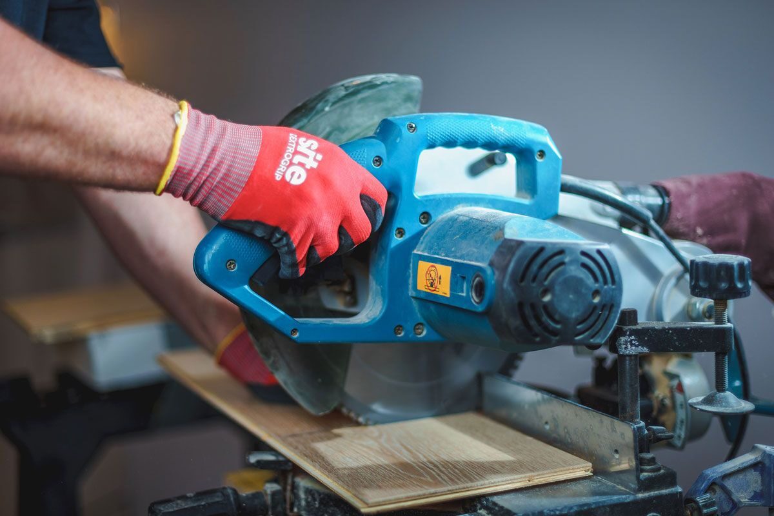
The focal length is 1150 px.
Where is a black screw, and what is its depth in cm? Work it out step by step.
Pixel: (721, 356)
Opposite edges: (720, 299), (721, 391)
Apparent span = √((721 − 720)² + (391 − 299)²) = 92 px
Real span ≈ 8.0 cm
Distance = focal length × real span / apparent span = 1150 × 8.0 / 92 = 100.0 cm
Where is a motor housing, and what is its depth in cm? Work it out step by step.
Pixel: (515, 282)
Opposite edges: (413, 263), (620, 300)
Apparent span = √((620 − 413)² + (300 − 263)²) = 210 px
Real span ≈ 17.0 cm
Distance = focal length × real span / apparent span = 1150 × 17.0 / 210 = 93.1 cm
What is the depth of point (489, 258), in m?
0.923
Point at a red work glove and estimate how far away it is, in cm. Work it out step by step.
Pixel: (274, 187)
Opposite edges: (173, 146), (376, 228)
Apparent span = √((376 − 173)² + (228 − 146)²) = 219 px
Real span ≈ 18.7 cm
Distance = focal length × real span / apparent span = 1150 × 18.7 / 219 = 98.2 cm
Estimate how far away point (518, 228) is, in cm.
93.3
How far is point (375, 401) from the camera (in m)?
1.148
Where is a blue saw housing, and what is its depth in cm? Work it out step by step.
Pixel: (450, 252)
Opposite edges: (193, 258), (605, 246)
Apparent span = √((605 − 193)² + (258 − 246)²) = 412 px
Real span ≈ 35.8 cm
Distance = focal length × real span / apparent span = 1150 × 35.8 / 412 = 99.9 cm
